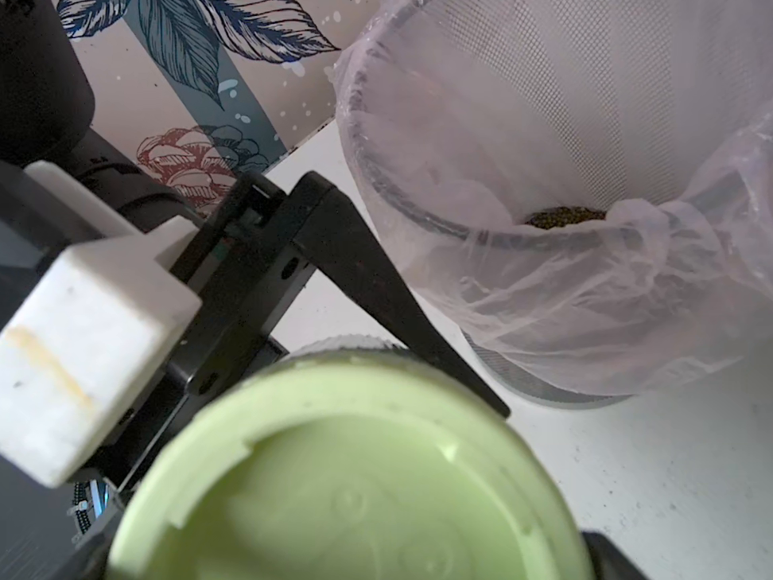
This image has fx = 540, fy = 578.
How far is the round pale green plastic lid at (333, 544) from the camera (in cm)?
8.4
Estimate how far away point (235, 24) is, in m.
0.689
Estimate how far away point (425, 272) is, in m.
0.289
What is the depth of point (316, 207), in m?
0.155
